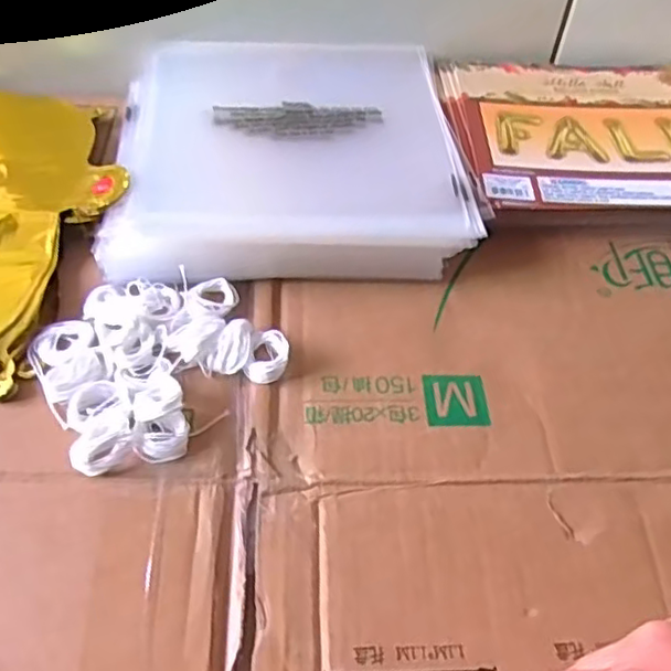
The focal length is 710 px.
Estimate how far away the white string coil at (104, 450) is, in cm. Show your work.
Edges: (69, 451), (131, 451)
Actual span ≈ 3.1 cm
Span in the image = 131 - 69 = 62 px
Depth = focal length × actual span / span in the image = 710 × 3.1 / 62 = 35.5 cm
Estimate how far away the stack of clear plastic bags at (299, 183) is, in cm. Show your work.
Edges: (97, 233), (486, 233)
Actual span ≈ 26.6 cm
Span in the image = 486 - 97 = 389 px
Depth = focal length × actual span / span in the image = 710 × 26.6 / 389 = 48.6 cm
